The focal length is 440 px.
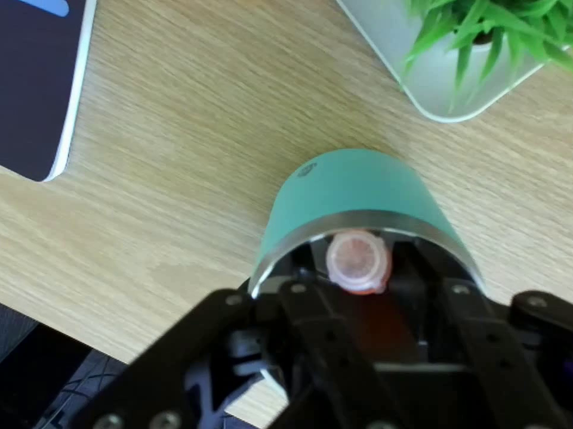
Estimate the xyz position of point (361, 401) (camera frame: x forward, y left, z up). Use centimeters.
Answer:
(7.6, -1.3, -3.2)

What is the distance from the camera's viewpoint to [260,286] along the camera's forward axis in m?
0.15

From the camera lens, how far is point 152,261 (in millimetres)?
281

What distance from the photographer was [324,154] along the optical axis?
0.23 metres

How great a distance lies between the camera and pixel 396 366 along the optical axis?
9.8 cm

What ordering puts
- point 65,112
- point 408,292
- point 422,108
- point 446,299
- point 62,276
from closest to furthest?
point 446,299, point 408,292, point 422,108, point 65,112, point 62,276

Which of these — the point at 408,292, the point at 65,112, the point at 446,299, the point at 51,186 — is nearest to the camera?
the point at 446,299

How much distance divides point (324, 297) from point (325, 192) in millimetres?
65

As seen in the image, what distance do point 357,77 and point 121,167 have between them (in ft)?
0.47

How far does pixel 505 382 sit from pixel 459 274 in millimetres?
61

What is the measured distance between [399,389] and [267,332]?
0.04 m

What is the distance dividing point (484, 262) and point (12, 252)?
0.987ft

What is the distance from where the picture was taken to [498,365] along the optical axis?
0.292 feet

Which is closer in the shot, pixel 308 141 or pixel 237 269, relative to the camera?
pixel 308 141

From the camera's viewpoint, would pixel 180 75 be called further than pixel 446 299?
Yes

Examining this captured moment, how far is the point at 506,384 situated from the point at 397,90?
175 mm

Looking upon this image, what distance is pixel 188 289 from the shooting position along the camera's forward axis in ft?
0.94

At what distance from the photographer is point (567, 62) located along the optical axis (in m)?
0.15

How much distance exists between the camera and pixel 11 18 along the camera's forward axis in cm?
22.6

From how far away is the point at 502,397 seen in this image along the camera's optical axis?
0.08 meters

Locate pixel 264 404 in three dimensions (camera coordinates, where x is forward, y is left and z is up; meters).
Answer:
(0.321, 0.016, -0.140)

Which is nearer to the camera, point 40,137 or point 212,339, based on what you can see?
point 212,339

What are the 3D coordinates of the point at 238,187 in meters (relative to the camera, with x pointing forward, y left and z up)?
(0.256, 0.028, 0.016)
